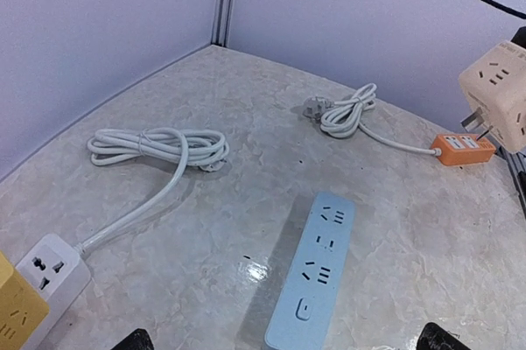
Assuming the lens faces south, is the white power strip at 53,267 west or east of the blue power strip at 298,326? east
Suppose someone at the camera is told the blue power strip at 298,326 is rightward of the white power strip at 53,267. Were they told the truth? yes
